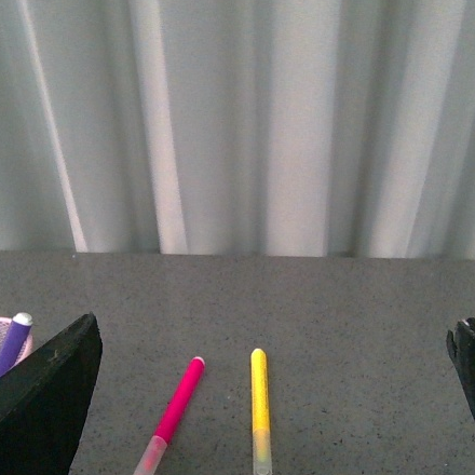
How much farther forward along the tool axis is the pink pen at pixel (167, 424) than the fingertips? 16.7 centimetres
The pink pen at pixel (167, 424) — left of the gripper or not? yes
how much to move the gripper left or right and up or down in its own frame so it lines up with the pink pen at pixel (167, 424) left 6.8 centimetres; down 26.8 centimetres
